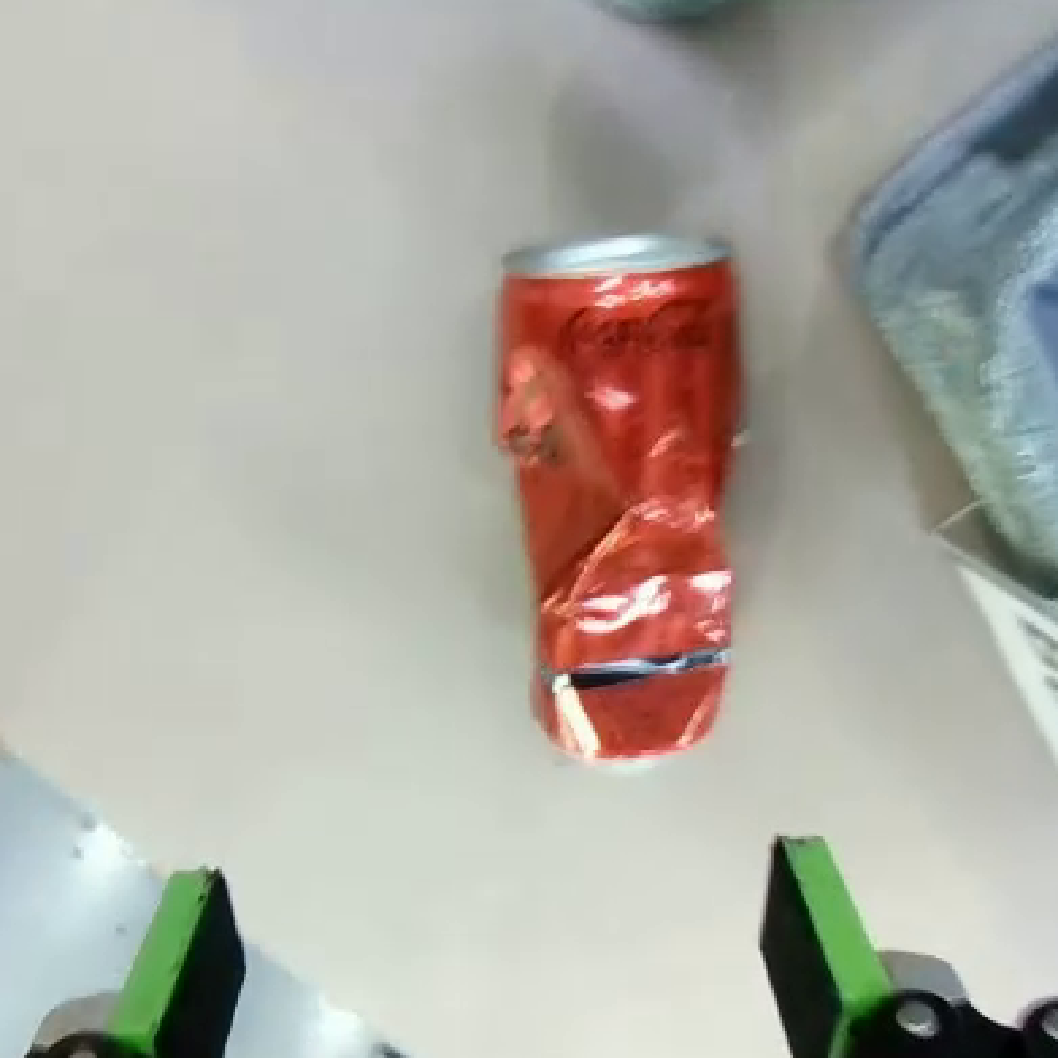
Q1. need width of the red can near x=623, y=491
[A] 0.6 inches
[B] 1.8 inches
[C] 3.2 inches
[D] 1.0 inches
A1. B

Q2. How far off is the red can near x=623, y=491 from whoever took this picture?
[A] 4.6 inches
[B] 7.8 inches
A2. B

